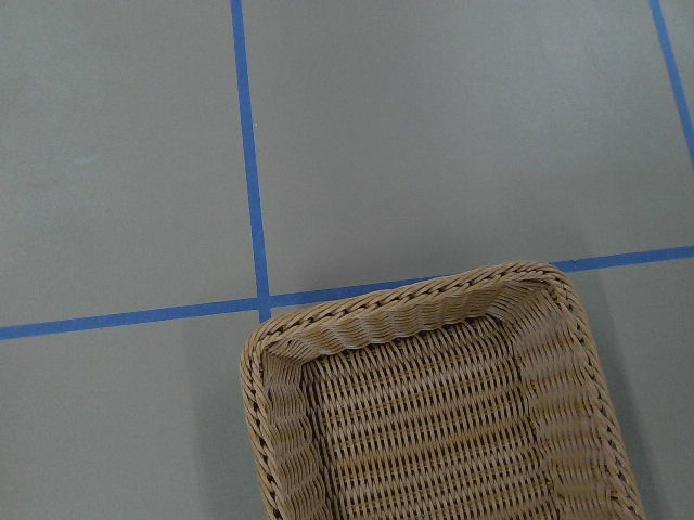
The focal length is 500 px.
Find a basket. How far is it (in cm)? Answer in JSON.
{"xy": [441, 398], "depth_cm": 39.8}
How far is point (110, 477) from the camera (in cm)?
39.4
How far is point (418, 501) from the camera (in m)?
0.385
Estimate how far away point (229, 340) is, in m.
0.419
